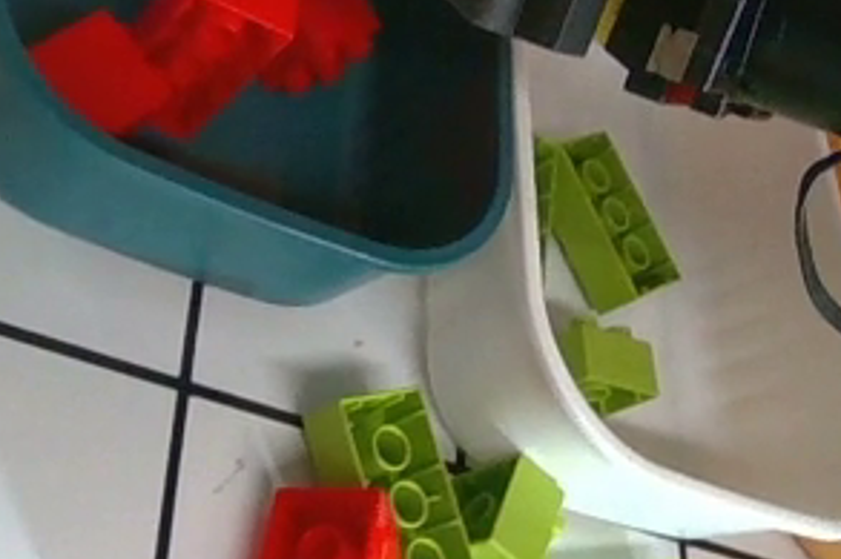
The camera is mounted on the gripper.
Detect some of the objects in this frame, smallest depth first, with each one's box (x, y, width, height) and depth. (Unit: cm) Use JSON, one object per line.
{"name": "red toy brick", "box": [29, 11, 143, 124], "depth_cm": 30.9}
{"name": "green toy brick", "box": [304, 387, 138, 100], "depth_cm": 32.7}
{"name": "green toy brick", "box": [557, 318, 103, 98], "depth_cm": 36.7}
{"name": "green toy brick", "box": [548, 135, 132, 177], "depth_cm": 41.0}

